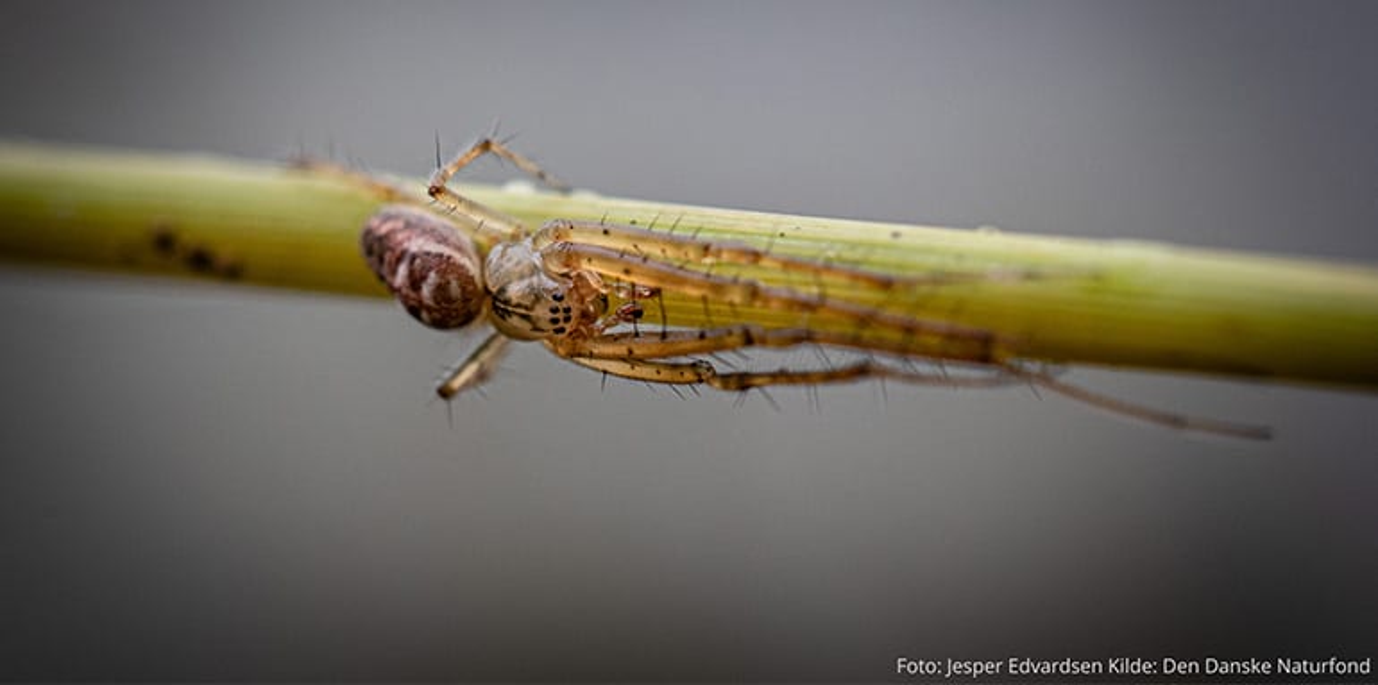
How long is the spider near x=641, y=267 from one end to the other (mm)? Return JSON. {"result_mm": 20}
the depth at the spider near x=641, y=267 (mm)? Return JSON. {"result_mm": 34}
